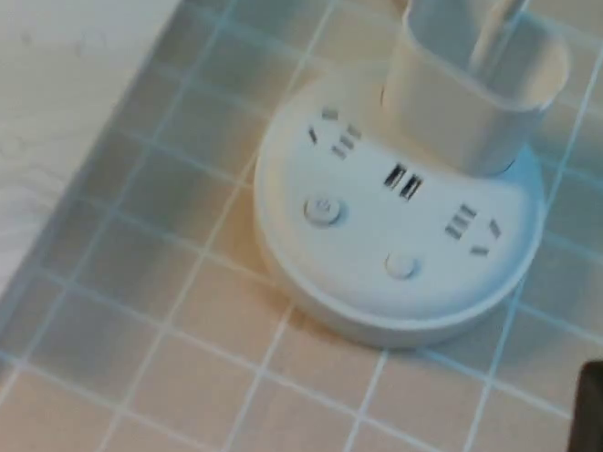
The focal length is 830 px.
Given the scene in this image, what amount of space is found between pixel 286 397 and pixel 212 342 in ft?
0.135

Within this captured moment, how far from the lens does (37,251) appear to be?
0.379 m

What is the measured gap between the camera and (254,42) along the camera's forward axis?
16.89 inches

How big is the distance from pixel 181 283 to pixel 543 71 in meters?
0.183

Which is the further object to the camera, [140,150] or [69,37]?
[140,150]

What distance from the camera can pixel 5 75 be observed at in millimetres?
364

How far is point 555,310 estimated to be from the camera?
0.387 metres

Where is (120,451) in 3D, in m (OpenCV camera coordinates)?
(-0.075, 0.094, 0.350)

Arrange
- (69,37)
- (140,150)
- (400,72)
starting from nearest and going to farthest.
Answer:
(400,72) → (69,37) → (140,150)

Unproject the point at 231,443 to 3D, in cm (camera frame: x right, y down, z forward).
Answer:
(-3.0, 9.2, 35.4)

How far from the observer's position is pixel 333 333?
0.375 metres

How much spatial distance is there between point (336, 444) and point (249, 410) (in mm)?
40

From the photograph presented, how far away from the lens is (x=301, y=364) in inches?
14.53

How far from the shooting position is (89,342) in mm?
366

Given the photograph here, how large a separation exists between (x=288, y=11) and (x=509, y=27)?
14.5 centimetres

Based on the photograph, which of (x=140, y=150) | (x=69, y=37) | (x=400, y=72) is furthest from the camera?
(x=140, y=150)

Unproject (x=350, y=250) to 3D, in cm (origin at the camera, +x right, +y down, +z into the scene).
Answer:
(2.1, 1.0, 35.7)

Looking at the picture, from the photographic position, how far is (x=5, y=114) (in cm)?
35.8

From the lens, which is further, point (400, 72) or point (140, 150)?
point (140, 150)

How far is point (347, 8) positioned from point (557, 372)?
0.216 meters

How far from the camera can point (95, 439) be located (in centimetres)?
35.1

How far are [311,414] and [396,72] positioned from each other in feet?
0.500
